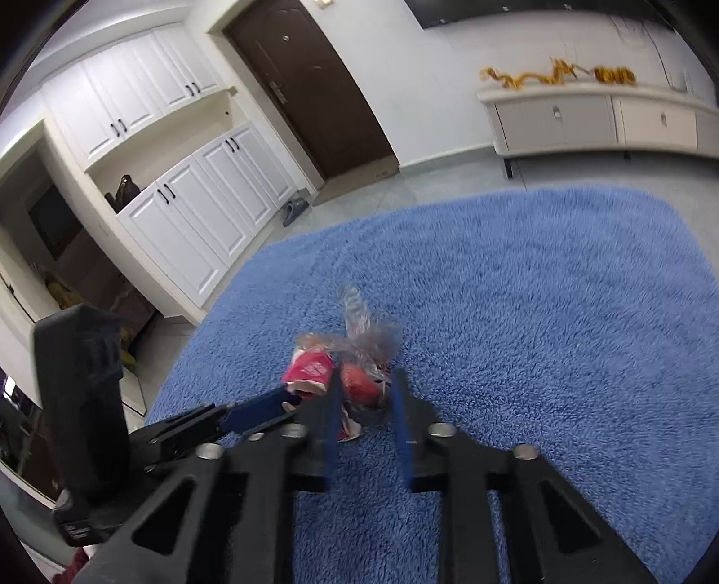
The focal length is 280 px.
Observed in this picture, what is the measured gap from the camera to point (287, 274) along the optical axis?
1.038 ft

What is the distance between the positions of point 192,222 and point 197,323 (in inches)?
26.26

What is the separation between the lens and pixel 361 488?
0.394 ft

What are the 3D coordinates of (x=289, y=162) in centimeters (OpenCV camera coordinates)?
(-67.5, -127.2, 215.5)

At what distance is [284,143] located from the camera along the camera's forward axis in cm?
203.3

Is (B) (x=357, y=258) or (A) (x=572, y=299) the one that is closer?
(A) (x=572, y=299)

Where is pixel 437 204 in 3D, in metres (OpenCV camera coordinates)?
(0.071, -0.101, 0.256)

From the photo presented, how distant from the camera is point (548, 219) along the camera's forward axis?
0.173m

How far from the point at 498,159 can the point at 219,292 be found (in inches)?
75.21

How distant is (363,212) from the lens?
152.9cm

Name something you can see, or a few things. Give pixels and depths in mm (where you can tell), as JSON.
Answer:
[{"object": "clear plastic bag", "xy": [363, 332]}, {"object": "pink wrapper", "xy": [311, 371], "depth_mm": 152}, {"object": "red scrap", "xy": [359, 384]}, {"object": "brown door", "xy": [315, 90], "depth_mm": 1733}]

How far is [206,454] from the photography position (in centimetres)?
6.2

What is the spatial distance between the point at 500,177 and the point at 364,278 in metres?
1.253

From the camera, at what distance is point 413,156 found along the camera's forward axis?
1.454m

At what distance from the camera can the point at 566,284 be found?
135mm

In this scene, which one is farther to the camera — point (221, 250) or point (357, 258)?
point (221, 250)

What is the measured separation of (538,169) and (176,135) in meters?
2.454
